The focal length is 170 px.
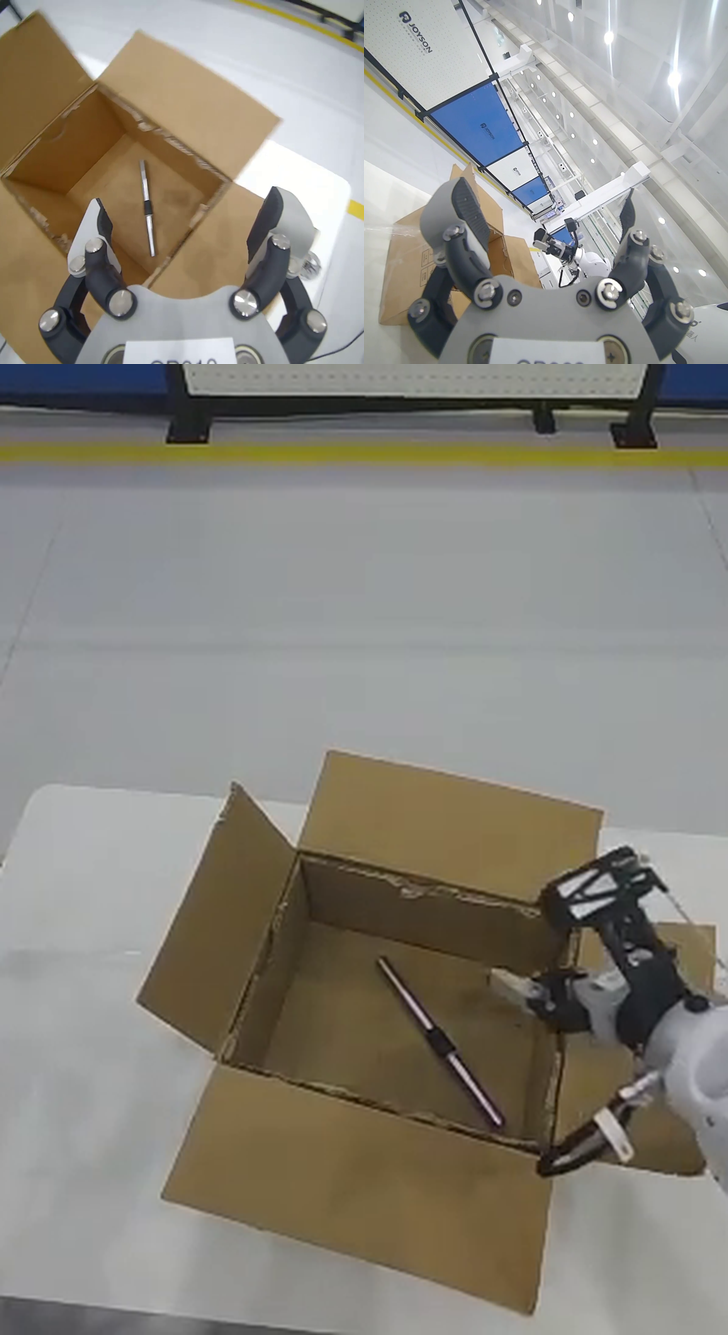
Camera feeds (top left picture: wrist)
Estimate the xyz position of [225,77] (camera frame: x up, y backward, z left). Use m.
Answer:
(0.842, -1.296, -0.350)

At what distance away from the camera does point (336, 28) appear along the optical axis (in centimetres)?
136.8

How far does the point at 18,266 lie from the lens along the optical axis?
8.98 inches

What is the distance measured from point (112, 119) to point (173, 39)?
1549 mm

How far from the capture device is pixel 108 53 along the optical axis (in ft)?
4.53

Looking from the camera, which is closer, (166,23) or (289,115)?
(289,115)

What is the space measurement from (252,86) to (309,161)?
44.02 inches

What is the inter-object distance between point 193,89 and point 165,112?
0.209 feet

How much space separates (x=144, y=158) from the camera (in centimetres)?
43.7

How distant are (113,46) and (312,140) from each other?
1790 mm

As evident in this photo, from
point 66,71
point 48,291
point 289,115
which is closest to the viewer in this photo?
point 48,291

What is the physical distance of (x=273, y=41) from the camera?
1.40m

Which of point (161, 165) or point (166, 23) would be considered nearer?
point (161, 165)

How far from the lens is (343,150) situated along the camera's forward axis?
3.508ft

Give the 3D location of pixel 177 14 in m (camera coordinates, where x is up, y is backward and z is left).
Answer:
(1.650, -1.541, 0.051)

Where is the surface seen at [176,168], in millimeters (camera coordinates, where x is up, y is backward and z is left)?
(29, -391, 15)

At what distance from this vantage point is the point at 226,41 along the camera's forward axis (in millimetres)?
1415

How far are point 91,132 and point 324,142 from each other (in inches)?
55.74

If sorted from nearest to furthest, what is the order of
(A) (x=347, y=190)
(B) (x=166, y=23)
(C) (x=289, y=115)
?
(A) (x=347, y=190), (C) (x=289, y=115), (B) (x=166, y=23)

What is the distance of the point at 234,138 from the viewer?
25.8 centimetres

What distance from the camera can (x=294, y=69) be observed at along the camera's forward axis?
1295 mm

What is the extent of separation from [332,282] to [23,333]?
1.20m

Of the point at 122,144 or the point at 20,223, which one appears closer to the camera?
the point at 20,223
